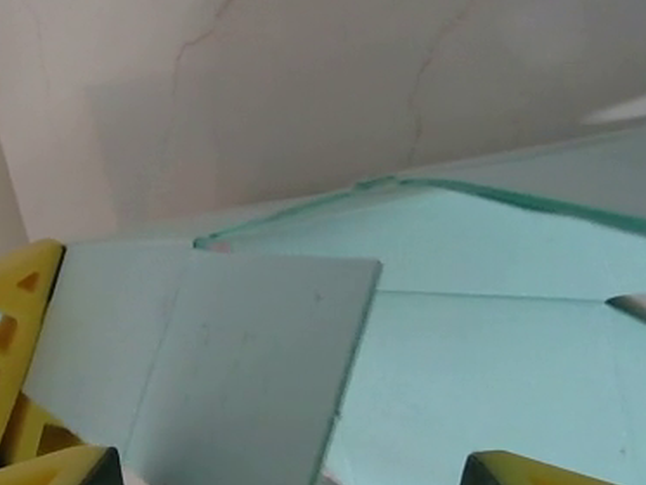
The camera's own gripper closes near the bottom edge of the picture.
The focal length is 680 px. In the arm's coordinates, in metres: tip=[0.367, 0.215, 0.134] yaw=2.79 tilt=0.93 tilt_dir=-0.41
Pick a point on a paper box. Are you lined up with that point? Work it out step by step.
Paper box: pixel (236, 373)
Going straight down, the gripper lands at: (292, 478)
Gap right in the picture ~ -0.008 m
Gap up in the picture ~ 0.015 m
Picture right, in the arm's axes = (cos(yaw), sin(yaw)) = (cos(2.79), sin(2.79)) = (-0.939, 0.344)
Picture up, in the arm's axes = (-sin(yaw), cos(yaw)) = (-0.344, -0.939)
Move = gap right * picture right + gap up * picture up = -0.008 * (-0.939, 0.344) + 0.015 * (-0.344, -0.939) = (0.002, -0.017) m
New position = tip + move = (0.367, 0.215) + (0.002, -0.017) = (0.369, 0.198) m
Distance to move = sqrt(0.002**2 + (-0.017)**2) = 0.017 m
Lined up (within 0.02 m)? 0.017 < 0.02, so yes
